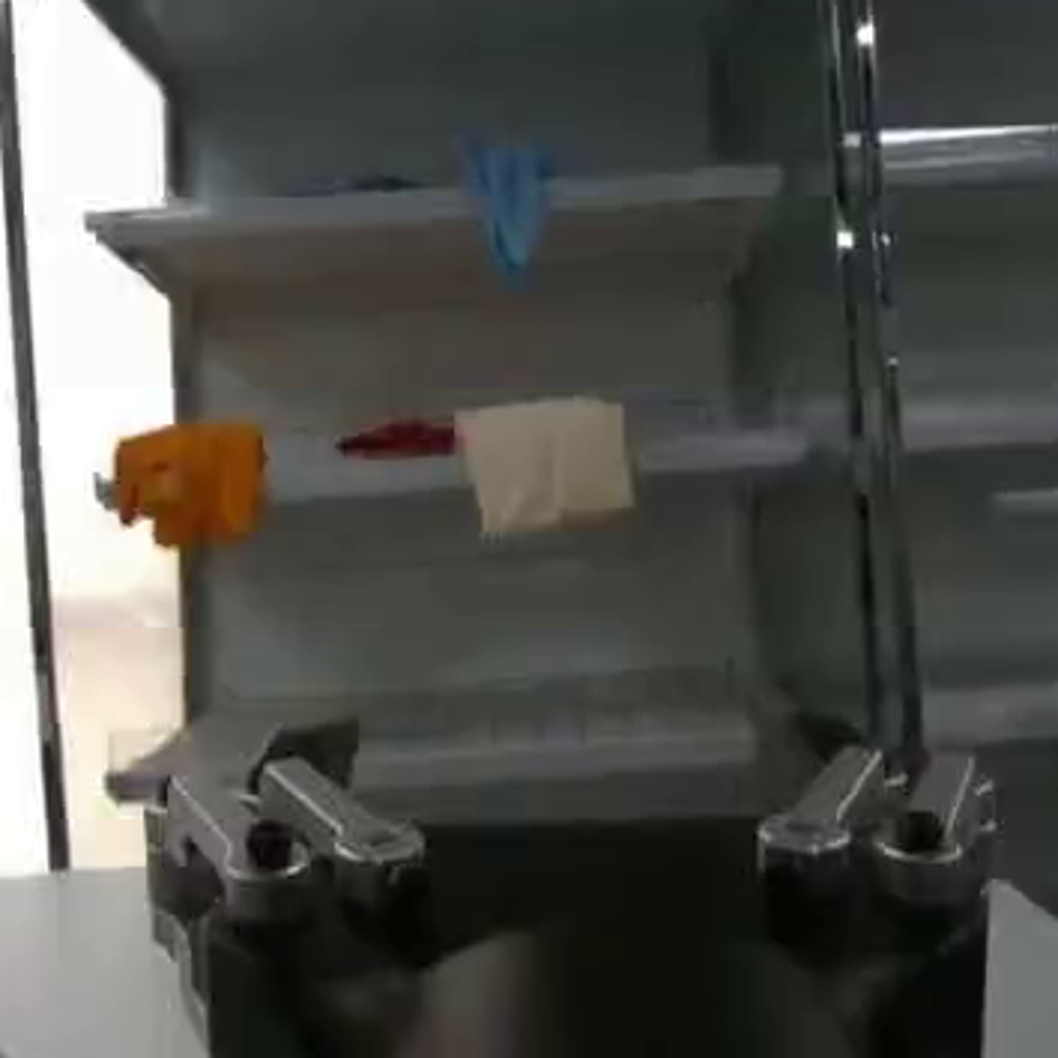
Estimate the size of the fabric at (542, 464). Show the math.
Actual size ≈ 19.3 cm
Endpoints: (470, 475), (627, 453)
Apparent size = √((627 - 470)² + (475 - 453)²) = 159 px
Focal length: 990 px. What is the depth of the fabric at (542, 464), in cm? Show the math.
Distance from the camera = focal length · actual size / apparent size = 990 · 19.3 / 159 = 120.2 cm
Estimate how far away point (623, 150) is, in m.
1.633
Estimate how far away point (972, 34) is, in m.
1.596
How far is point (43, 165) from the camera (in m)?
1.811
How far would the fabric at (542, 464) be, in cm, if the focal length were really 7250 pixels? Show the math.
Distance from the camera = focal length · actual size / apparent size = 7250 · 19.3 / 159 = 880.0 cm
